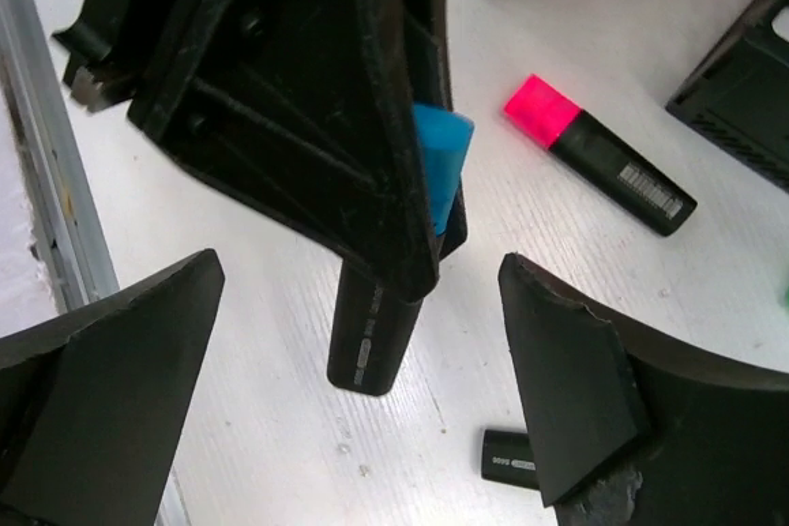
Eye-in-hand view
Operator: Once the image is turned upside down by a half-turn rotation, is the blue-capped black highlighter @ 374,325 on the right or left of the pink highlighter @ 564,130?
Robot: right
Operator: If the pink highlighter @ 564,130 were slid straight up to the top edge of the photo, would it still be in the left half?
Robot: no
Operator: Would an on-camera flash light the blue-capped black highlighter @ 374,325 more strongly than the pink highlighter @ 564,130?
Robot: yes
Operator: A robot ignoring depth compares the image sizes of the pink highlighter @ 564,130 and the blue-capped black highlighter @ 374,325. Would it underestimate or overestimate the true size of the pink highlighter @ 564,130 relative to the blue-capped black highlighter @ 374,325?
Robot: underestimate
